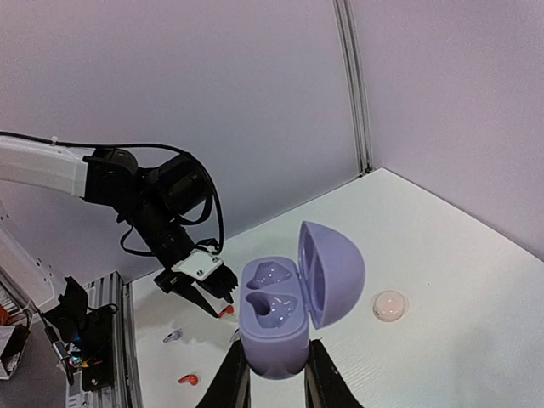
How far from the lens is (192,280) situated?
1.212 ft

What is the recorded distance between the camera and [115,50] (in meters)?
0.45

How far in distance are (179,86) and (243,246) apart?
14.26 inches

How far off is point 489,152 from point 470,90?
0.12m

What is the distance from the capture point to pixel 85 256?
596 mm

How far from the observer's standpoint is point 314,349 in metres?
0.08

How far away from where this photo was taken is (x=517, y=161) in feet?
1.21

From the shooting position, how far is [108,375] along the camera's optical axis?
38.3cm

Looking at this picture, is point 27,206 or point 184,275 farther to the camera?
point 27,206

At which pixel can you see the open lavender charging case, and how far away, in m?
[272,314], 0.083 m

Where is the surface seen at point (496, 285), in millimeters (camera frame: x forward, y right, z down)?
(366, 368, 135)

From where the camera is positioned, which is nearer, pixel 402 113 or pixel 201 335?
pixel 201 335

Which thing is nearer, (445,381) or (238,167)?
(445,381)

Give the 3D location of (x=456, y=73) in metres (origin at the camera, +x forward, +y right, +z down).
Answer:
(0.415, 0.331, -0.233)

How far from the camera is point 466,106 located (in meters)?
0.43

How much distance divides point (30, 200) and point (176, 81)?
42.0cm

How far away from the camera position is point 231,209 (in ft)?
2.32

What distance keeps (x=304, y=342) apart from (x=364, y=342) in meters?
0.35
